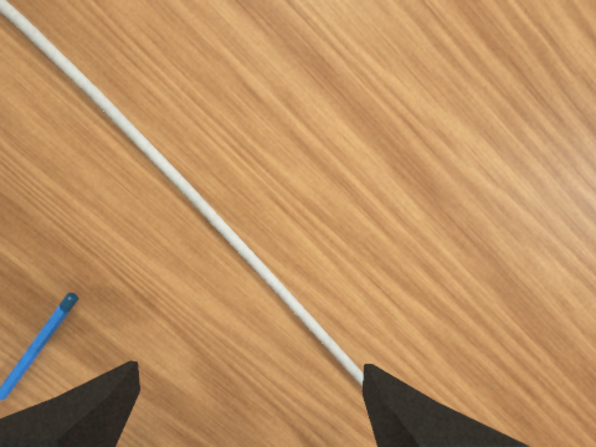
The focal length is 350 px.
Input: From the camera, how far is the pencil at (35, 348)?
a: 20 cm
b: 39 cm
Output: a
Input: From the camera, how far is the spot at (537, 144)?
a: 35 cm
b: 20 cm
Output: b
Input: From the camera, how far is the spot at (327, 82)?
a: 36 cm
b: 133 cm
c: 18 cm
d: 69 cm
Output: c
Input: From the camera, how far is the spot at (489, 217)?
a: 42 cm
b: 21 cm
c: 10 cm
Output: b
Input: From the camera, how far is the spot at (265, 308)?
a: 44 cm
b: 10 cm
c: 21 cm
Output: c
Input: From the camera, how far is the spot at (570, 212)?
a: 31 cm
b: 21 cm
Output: b
